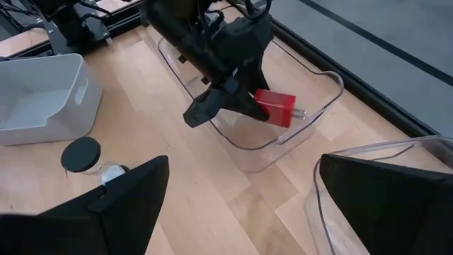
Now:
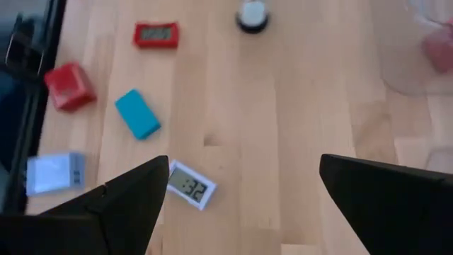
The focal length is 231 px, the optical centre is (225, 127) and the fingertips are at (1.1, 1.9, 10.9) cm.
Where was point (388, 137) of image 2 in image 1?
[270, 210]
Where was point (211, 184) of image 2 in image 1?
out of view
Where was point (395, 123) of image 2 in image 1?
[267, 199]
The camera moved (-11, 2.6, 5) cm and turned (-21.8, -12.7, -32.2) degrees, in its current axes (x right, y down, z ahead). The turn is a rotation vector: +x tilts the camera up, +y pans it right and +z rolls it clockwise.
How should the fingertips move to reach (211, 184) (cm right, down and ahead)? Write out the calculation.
Match in image 1: out of view, so can't triangulate
Estimated depth: about 27.5 cm
Right of the camera = (x - centre x) * depth / focal length = (211 - 225) * 27.5 / 231 = -1.7 cm
Down from the camera = (y - centre y) * depth / focal length = (184 - 127) * 27.5 / 231 = 6.8 cm
Offset = (right, down, depth) - fingertips = (-1.7, 6.8, 27.5) - (1.1, 1.9, 10.9) = (-2.8, 4.9, 16.6) cm
Between the fingers? no
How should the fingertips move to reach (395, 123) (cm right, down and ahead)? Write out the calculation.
Match in image 1: (267, 199)
Lens distortion: small
Corrected for the turn = (267, 199) rotated by (21.8, 12.7, 32.2) degrees = (295, 139)
Disparity in x = 295 - 395 = -100 px
Pixels from centre = 295 - 225 = 70 px
Depth = (focal length * move right - pixels from centre * move ahead) / disparity = (231 * (-11) - 70 * 5) / (-100) = (-2541 - 350) / (-100) = -2891 / (-100) = 28.9 cm
Right of the camera: about 21.6 cm
Down from the camera: about -0.4 cm
Offset = (right, down, depth) - fingertips = (21.6, -0.4, 28.9) - (1.1, 1.9, 10.9) = (20.5, -2.3, 18.0) cm
Between the fingers? no
